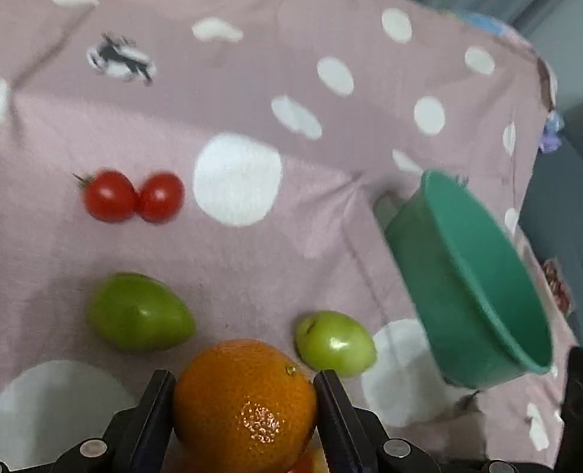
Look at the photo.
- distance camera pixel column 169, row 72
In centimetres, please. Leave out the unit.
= 31.8
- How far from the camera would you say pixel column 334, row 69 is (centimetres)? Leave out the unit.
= 54.2
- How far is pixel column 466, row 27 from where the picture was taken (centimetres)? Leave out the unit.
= 62.2
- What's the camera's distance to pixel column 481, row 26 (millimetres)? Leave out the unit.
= 658
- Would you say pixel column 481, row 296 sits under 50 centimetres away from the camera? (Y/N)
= Y
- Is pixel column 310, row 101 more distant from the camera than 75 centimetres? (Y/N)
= N
